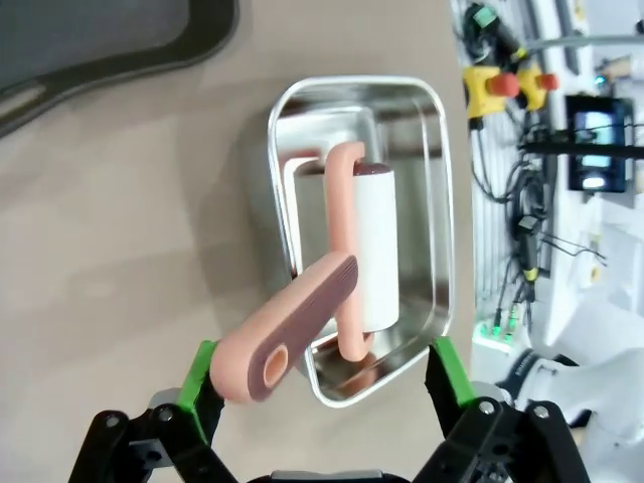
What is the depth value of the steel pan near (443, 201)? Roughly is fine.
Around 24 centimeters.

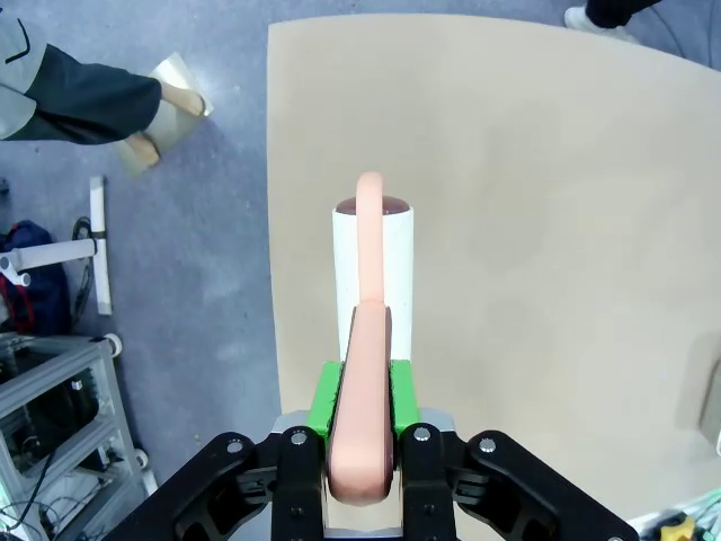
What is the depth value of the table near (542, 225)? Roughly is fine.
Around 36 centimeters.

